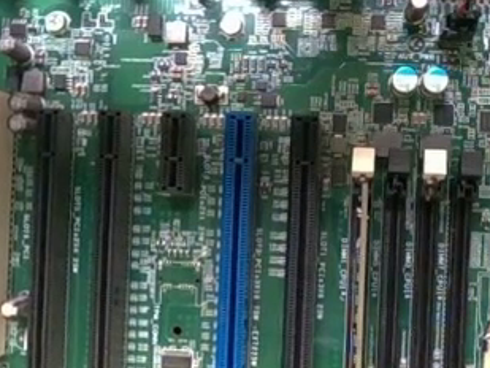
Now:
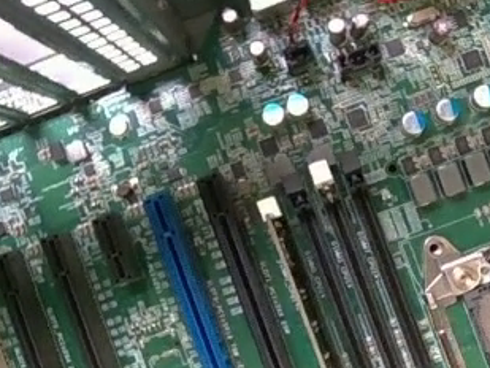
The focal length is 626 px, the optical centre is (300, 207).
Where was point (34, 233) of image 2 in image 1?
[94, 101]
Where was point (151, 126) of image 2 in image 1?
[266, 38]
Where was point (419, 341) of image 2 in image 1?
out of view
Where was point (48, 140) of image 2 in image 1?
[150, 8]
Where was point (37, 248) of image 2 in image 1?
[91, 118]
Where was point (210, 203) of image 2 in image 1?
[297, 147]
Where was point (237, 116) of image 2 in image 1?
[362, 66]
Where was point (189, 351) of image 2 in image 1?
[207, 294]
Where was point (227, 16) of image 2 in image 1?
out of view
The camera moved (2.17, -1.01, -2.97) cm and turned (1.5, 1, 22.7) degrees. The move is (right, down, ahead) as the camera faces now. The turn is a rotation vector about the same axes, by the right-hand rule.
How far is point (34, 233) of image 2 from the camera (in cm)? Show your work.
In image 1: (94, 101)
Lens distortion: small
With the camera's turn undone = (94, 101) rotated by (-1.5, -1, -22.7) degrees = (61, 207)
Disparity in x = 61 - 34 = 27 px
Pixels from centre = 61 - 300 = -239 px
Depth = (focal length * move right - pixels from centre * move ahead) / disparity = (626 * 2.17 - (-239) * (-2.97)) / 27 = (1358.42 - 709.83) / 27 = 648.59 / 27 = 24.0 cm
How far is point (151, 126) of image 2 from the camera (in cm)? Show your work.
In image 1: (266, 38)
Lens distortion: small
With the camera's turn undone = (266, 38) rotated by (-1.5, -1, -22.7) degrees = (196, 83)
Disparity in x = 196 - 151 = 45 px
Pixels from centre = 196 - 300 = -104 px
Depth = (focal length * move right - pixels from centre * move ahead) / disparity = (626 * 2.17 - (-104) * (-2.97)) / 45 = (1358.42 - 308.88) / 45 = 1049.54 / 45 = 23.3 cm
